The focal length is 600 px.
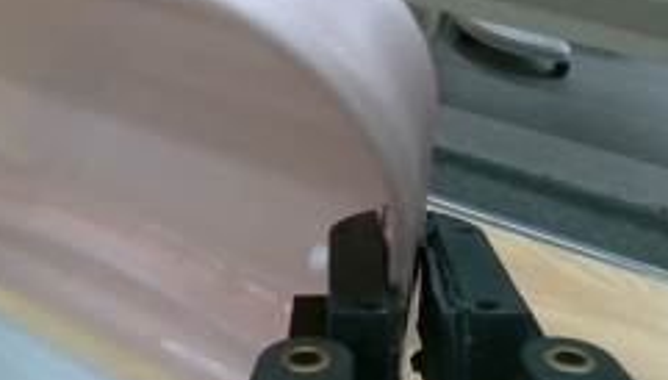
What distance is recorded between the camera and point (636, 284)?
1.372 feet

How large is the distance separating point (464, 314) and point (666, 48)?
1443 millimetres

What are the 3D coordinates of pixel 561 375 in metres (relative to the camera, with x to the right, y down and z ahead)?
(0.025, 0.020, 0.064)

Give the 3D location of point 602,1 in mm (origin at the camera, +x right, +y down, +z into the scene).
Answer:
(578, -404, 1299)

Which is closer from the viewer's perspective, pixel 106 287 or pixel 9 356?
pixel 106 287

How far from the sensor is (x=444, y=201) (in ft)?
4.607

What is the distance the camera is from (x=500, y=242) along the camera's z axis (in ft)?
1.461

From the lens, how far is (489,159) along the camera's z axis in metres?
1.539

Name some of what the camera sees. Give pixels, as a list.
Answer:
- lid (78, 101)

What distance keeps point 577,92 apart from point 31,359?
1830 millimetres

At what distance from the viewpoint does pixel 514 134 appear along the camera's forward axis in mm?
1630

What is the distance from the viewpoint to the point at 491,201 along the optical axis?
1.411 meters

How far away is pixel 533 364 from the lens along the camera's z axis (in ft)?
0.219

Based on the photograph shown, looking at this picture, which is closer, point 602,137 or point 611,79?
point 602,137

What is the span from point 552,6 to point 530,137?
1.252ft

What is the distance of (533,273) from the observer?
422 mm

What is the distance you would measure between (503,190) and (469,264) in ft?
4.650

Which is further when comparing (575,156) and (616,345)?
(575,156)
